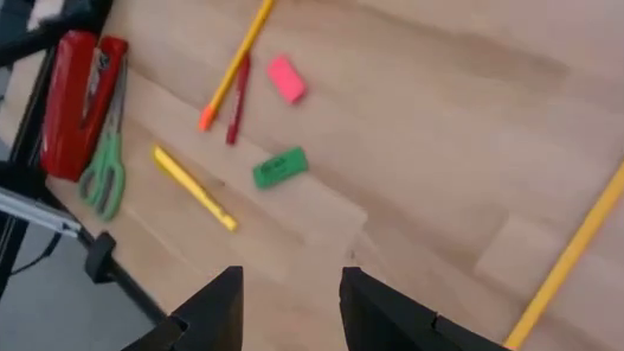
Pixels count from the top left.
**Question:** Determine if the yellow pencil seen at (583, 238) is positioned left of the end effector.
**Answer:** No.

**Question:** Camera-to-yellow pencil seen at (583, 238) range? (in meters)
**Answer:** 0.222

